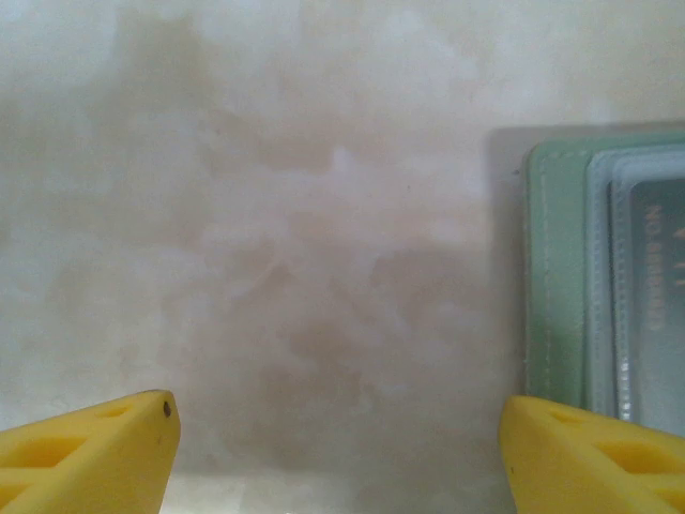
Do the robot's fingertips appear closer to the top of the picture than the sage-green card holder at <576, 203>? no
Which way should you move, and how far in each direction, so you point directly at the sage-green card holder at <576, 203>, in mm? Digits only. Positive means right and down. [+49, -44]
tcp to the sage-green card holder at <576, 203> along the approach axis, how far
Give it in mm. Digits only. 14
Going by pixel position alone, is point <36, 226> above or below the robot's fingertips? above
